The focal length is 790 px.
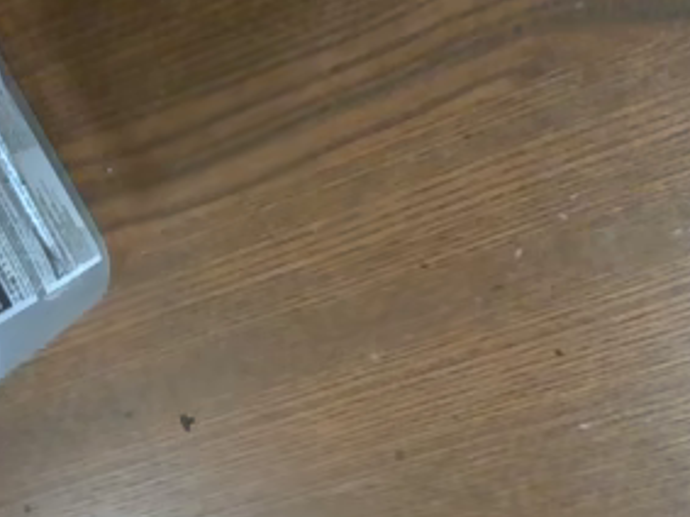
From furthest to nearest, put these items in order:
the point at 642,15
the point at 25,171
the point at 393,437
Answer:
1. the point at 393,437
2. the point at 25,171
3. the point at 642,15

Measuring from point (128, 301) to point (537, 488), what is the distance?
5.68 inches

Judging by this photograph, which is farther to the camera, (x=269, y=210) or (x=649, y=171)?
(x=269, y=210)

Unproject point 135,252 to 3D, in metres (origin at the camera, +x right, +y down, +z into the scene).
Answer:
(-0.063, -0.001, 0.255)

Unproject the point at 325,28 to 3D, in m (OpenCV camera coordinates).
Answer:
(-0.004, -0.062, 0.224)

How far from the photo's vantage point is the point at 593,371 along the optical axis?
23.5cm

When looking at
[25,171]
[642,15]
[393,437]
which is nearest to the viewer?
[642,15]

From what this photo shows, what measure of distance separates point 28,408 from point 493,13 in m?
0.20

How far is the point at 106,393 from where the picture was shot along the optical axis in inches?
10.72

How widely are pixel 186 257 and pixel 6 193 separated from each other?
54 millimetres

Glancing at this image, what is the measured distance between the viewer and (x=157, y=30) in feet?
0.77

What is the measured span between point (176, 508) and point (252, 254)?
0.10 m

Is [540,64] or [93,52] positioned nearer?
[540,64]

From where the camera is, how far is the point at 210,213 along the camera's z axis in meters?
0.25

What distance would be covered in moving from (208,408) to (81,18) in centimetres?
12.2

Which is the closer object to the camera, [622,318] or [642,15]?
[642,15]

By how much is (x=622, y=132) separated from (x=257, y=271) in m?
0.12

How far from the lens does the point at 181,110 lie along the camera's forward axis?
239 millimetres

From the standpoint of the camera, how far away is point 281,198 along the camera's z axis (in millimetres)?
240

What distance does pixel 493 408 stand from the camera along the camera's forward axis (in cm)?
24.6

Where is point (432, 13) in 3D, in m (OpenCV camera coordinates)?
(0.024, -0.066, 0.216)

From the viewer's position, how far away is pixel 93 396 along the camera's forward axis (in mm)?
274

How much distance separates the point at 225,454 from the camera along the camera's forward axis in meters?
0.27
